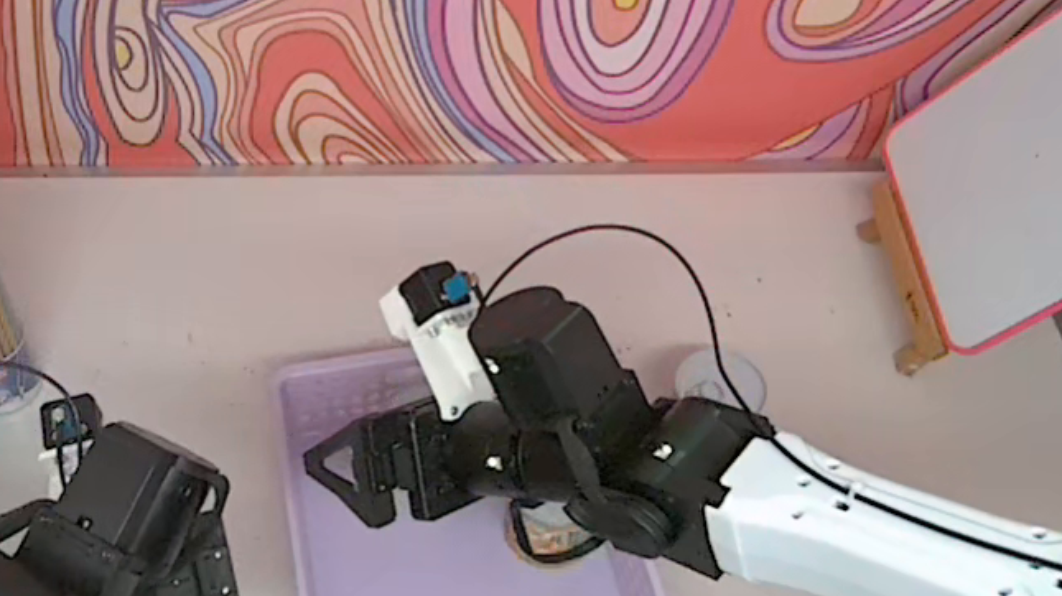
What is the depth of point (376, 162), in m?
1.258
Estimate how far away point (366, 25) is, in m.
1.141
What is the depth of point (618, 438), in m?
0.636
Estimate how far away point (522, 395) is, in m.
0.643
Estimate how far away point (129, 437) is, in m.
0.575
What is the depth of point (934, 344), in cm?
103.5
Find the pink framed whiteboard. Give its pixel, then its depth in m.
(1026, 185), 1.103 m
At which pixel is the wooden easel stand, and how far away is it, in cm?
(929, 339), 103.5 cm
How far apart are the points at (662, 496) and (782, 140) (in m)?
0.751
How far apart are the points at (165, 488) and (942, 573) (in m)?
0.353
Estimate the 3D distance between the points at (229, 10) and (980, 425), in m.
0.756
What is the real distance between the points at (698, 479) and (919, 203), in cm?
66.7
